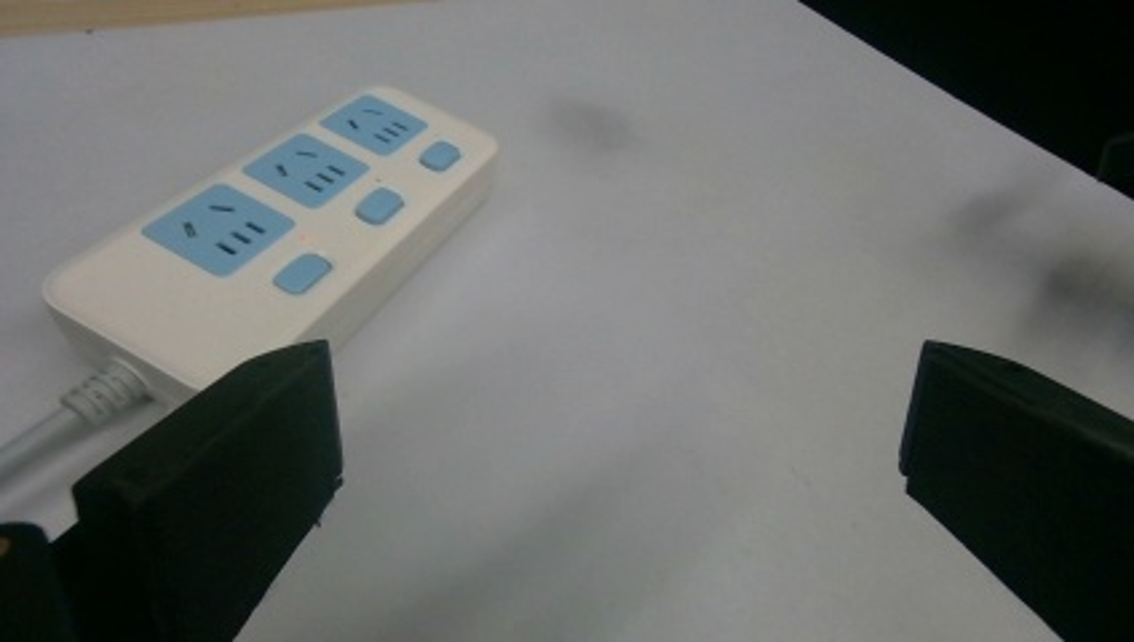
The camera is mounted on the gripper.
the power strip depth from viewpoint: 19.0 cm
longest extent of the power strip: 16.8 cm
